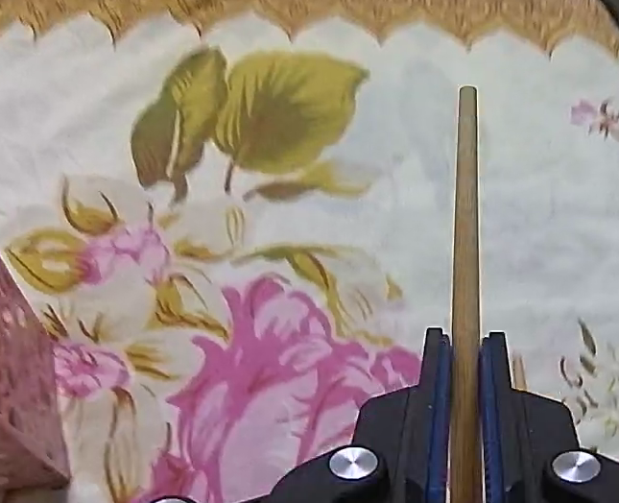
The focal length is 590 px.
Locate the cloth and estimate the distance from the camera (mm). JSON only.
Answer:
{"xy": [297, 174], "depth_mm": 310}

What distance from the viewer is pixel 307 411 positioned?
241mm

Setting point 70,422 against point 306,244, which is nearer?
point 70,422

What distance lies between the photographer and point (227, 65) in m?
0.355

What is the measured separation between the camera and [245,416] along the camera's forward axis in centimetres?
23.9

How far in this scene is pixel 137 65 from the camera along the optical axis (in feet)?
1.155

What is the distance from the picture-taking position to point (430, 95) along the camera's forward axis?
0.345 m

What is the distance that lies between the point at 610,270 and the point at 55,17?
1.299ft

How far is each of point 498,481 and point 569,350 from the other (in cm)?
19.5

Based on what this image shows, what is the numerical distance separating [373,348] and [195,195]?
0.393ft

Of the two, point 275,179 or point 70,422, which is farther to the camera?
point 275,179

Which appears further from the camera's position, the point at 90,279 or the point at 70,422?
the point at 90,279

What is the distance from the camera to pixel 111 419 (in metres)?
0.237

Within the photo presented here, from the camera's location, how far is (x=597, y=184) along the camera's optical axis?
30.8cm

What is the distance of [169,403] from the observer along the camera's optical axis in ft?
0.794

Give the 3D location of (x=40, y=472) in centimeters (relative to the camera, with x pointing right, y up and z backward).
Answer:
(-11.3, -8.7, -21.0)

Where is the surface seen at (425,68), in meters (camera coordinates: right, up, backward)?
(0.071, 0.116, -0.358)

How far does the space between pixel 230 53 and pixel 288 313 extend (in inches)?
7.25
